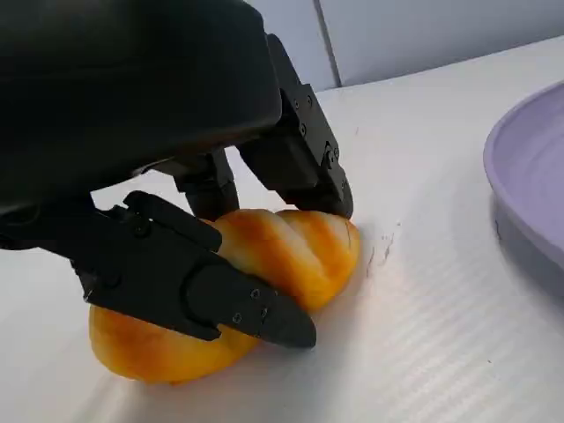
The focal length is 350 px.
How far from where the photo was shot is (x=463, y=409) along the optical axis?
0.087 metres

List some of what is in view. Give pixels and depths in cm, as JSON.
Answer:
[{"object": "bread", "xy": [292, 250], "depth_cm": 11.9}]

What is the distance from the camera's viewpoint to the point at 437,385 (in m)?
0.095

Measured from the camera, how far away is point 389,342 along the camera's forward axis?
11.1cm

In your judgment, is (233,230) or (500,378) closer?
(500,378)

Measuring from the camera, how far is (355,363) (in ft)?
0.357

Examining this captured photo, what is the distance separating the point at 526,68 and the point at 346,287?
0.271 metres

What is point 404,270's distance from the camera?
0.449 ft

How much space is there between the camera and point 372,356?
0.109 m

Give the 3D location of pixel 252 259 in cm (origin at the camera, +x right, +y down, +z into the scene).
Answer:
(-1.1, 1.5, 11.5)

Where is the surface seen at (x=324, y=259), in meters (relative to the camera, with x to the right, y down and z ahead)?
(0.014, 0.017, 0.127)

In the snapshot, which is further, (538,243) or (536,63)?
(536,63)

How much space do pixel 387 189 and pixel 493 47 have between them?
0.296 metres

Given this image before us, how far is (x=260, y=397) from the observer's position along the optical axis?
11.0cm

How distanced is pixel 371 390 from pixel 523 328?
0.049m

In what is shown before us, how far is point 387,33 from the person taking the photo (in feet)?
1.282

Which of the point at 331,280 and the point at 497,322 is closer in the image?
the point at 497,322

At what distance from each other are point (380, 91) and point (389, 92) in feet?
0.054
